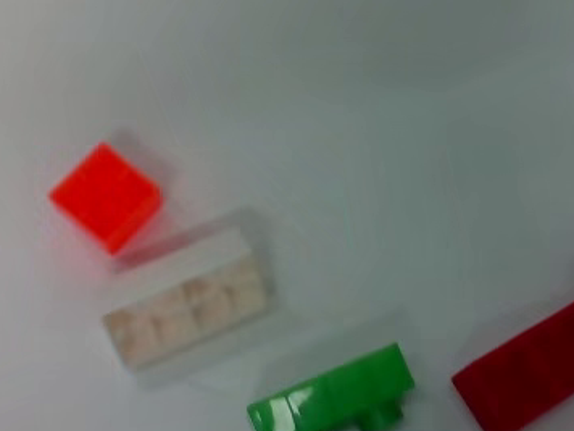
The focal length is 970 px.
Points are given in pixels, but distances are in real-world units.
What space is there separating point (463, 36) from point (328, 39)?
3.1 cm

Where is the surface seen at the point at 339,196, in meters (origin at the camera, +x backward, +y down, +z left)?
(-0.210, -0.004, -0.011)

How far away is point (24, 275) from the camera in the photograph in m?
0.202

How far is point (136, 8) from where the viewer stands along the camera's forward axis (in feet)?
0.726

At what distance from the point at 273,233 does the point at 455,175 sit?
4.2 centimetres

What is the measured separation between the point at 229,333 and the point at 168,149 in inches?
1.66

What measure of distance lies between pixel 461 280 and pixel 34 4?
0.364ft

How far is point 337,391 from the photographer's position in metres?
0.187

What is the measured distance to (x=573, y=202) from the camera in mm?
211

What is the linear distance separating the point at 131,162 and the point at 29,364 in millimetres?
46

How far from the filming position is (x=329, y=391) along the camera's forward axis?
187 mm

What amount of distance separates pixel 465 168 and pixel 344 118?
29 mm

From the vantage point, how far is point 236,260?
0.662ft

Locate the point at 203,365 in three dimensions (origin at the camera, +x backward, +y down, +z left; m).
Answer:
(-0.198, 0.030, 0.017)

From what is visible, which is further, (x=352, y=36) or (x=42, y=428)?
(x=352, y=36)

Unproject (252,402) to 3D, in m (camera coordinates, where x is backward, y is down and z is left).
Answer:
(-0.196, 0.037, 0.007)

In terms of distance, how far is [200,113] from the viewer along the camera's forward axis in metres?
0.214

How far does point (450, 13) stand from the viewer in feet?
0.734

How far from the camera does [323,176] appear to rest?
0.211 metres
